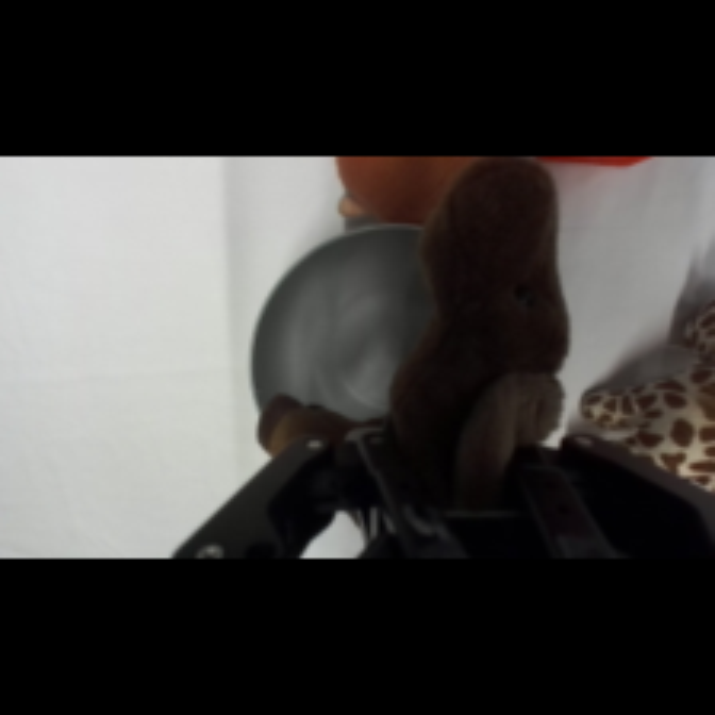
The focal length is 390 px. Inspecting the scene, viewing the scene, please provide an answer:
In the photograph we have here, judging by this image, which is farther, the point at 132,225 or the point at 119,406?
the point at 119,406

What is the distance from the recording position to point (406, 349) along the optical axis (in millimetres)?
275

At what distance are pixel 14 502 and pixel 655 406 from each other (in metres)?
0.53

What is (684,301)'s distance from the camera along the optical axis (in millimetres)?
248

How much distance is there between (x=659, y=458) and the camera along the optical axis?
0.21 meters

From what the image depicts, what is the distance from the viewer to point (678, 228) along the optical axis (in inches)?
9.40

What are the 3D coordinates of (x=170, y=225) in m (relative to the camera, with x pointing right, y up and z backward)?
(-0.137, 0.101, -0.282)

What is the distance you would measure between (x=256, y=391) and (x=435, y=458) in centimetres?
15.5

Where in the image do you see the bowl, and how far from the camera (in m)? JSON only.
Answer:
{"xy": [336, 327], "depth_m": 0.279}

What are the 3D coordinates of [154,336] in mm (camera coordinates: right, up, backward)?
(-162, 20, -306)

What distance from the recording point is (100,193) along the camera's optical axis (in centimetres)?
28.3

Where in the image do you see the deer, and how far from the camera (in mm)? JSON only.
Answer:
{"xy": [480, 343], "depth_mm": 115}

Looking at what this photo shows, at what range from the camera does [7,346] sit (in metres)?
0.33

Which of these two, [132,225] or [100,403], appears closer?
[132,225]

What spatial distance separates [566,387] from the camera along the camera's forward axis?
271 mm

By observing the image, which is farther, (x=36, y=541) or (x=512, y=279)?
(x=36, y=541)

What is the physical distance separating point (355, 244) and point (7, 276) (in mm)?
292

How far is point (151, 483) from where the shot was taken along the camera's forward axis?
34.2 centimetres

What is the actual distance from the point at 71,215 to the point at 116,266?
4.8cm
